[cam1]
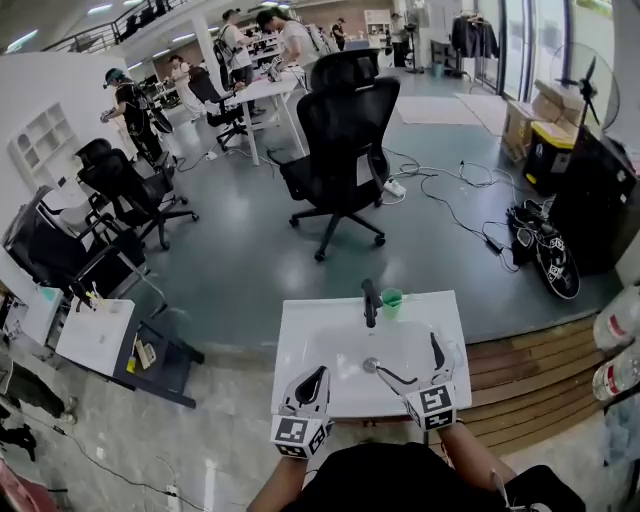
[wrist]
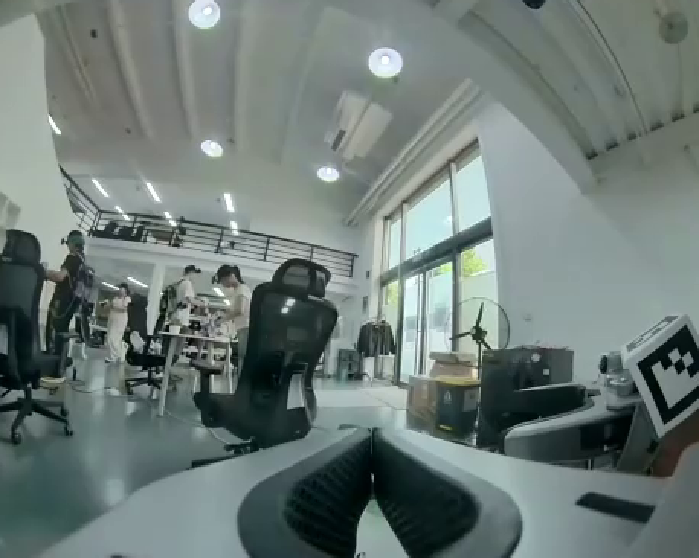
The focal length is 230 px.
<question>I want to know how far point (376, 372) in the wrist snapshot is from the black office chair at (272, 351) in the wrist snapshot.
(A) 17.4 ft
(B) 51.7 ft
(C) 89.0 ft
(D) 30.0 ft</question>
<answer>(A) 17.4 ft</answer>
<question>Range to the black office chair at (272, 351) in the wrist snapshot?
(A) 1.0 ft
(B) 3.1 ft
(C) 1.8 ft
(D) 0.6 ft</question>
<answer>(B) 3.1 ft</answer>
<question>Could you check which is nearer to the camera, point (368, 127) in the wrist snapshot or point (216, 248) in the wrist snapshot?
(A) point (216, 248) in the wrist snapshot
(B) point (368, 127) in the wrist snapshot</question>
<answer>(B) point (368, 127) in the wrist snapshot</answer>
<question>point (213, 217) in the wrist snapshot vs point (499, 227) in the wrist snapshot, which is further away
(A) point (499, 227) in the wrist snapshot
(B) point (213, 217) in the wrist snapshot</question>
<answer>(B) point (213, 217) in the wrist snapshot</answer>
